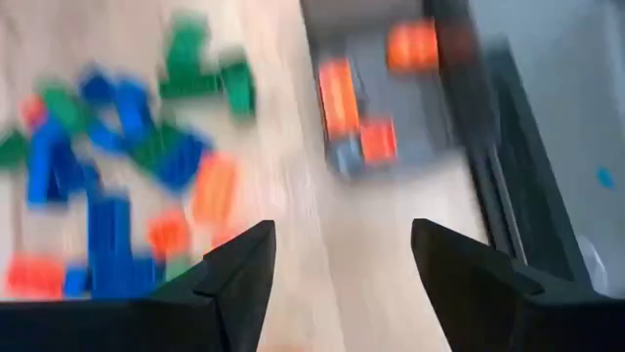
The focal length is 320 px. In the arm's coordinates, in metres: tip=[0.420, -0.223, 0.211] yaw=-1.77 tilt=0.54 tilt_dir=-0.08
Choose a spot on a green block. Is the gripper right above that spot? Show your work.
Green block: pixel (14, 145)
Where the gripper would land: (339, 234)
Error right in the image ≈ -0.358 m
Error up in the image ≈ 0.093 m
Image right, in the arm's axes = (cos(yaw), sin(yaw)) = (cos(-1.77), sin(-1.77)) = (-0.198, -0.980)
Image up, in the arm's axes = (-sin(yaw), cos(yaw)) = (0.980, -0.198)
Move = error right × image right + error up × image up = -0.358 × (-0.198, -0.980) + 0.093 × (0.980, -0.198) = (0.162, 0.332) m
Goal = tip + move = (0.420, -0.223) + (0.162, 0.332) = (0.582, 0.109) m
Length of the move = √(0.162² + 0.332²) = 0.369 m
Lined up (within 0.02 m)? 0.369 ≥ 0.02, so no
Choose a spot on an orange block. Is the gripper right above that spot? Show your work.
Orange block: pixel (342, 123)
Where the gripper would land: (339, 234)
Error right in the image ≈ 0.003 m
Error up in the image ≈ 0.102 m
Image right, in the arm's axes = (cos(yaw), sin(yaw)) = (cos(-1.77), sin(-1.77)) = (-0.198, -0.980)
Image up, in the arm's axes = (-sin(yaw), cos(yaw)) = (0.980, -0.198)
Move = error right × image right + error up × image up = 0.003 × (-0.198, -0.980) + 0.102 × (0.980, -0.198) = (0.099, -0.023) m
Goal = tip + move = (0.420, -0.223) + (0.099, -0.023) = (0.519, -0.246) m
Length of the move = √(0.099² + (-0.023)²) = 0.102 m
Lined up (within 0.02 m)? 0.102 ≥ 0.02, so no
